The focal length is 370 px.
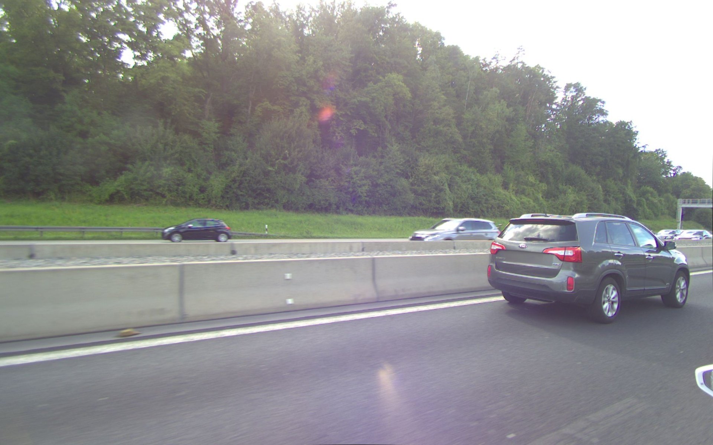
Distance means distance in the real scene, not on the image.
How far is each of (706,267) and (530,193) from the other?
68.6 meters

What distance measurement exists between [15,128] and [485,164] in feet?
232

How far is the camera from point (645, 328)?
544 centimetres

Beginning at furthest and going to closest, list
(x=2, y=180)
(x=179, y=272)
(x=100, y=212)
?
(x=2, y=180)
(x=100, y=212)
(x=179, y=272)

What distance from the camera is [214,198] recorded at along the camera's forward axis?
131 feet

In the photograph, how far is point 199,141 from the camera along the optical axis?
47.3 m

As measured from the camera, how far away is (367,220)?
41.6 meters

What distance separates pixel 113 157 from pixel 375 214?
2929cm

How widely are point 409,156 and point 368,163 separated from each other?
34.8ft

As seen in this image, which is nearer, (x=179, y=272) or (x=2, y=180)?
(x=179, y=272)

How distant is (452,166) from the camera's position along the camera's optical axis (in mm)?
59978

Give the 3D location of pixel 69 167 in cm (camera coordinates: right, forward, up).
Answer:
(-2649, 3347, 510)

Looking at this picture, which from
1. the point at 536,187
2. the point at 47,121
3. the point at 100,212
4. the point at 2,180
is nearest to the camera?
the point at 100,212

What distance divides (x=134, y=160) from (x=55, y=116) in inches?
426

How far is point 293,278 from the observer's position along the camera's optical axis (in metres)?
6.47

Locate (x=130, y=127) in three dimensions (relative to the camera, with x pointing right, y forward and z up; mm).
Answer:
(-24637, 39418, 10116)

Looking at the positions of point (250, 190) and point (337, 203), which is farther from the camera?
point (337, 203)

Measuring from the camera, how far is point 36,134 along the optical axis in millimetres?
31997

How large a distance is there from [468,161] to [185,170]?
5447cm

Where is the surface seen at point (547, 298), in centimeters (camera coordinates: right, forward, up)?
(265, 514, -99)

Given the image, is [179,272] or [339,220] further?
[339,220]

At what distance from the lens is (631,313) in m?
6.34

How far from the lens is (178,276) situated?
5565mm
